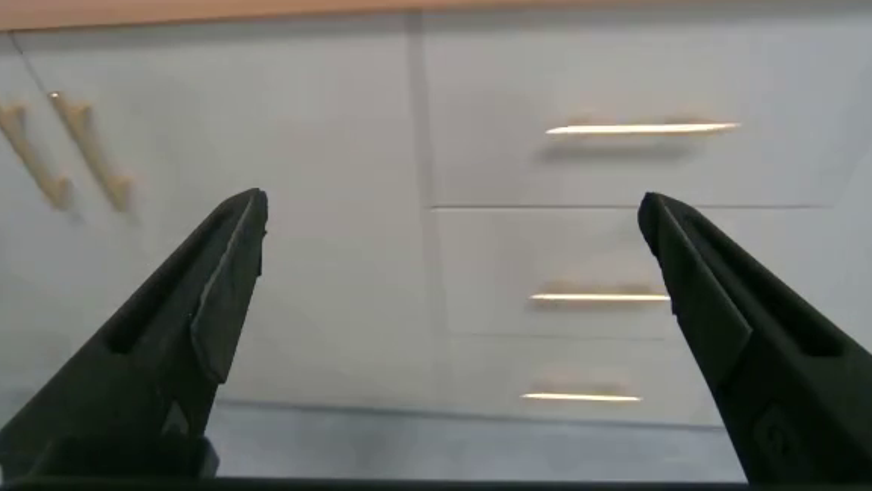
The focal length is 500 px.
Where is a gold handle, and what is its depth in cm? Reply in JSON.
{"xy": [74, 114], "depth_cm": 51.6}
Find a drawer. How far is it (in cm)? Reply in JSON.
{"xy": [532, 71], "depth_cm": 45.5}
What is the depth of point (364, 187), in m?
0.551
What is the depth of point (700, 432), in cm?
88.3
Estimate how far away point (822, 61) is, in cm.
43.1
